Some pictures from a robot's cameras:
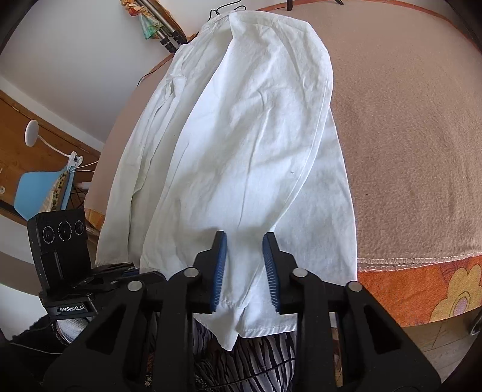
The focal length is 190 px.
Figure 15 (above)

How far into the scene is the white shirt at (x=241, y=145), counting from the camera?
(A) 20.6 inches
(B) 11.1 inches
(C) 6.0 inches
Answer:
(C) 6.0 inches
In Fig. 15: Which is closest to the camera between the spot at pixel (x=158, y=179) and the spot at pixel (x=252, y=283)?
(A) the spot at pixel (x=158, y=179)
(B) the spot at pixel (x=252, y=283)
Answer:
(B) the spot at pixel (x=252, y=283)
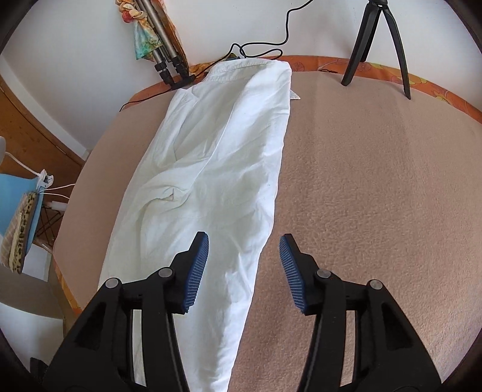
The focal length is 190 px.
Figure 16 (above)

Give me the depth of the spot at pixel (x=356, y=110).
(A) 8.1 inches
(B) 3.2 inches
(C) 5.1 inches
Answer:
(A) 8.1 inches
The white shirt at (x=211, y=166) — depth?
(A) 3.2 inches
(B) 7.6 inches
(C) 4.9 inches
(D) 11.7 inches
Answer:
(B) 7.6 inches
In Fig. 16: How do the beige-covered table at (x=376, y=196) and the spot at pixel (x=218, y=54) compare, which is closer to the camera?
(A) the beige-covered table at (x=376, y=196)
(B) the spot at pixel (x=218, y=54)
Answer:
(A) the beige-covered table at (x=376, y=196)
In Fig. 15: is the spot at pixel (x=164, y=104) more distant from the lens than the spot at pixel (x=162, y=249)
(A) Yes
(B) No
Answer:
(A) Yes
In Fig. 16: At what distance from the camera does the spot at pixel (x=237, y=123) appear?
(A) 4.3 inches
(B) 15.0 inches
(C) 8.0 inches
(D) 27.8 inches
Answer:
(C) 8.0 inches
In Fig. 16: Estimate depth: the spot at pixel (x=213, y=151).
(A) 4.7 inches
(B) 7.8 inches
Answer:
(B) 7.8 inches
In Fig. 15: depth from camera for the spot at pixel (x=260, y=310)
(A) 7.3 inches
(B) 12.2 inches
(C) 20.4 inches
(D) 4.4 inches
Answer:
(D) 4.4 inches
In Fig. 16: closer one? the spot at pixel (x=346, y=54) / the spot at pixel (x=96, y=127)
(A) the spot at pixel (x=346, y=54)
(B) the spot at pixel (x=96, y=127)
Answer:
(A) the spot at pixel (x=346, y=54)
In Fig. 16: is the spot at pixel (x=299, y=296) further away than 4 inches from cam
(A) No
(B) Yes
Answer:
(A) No
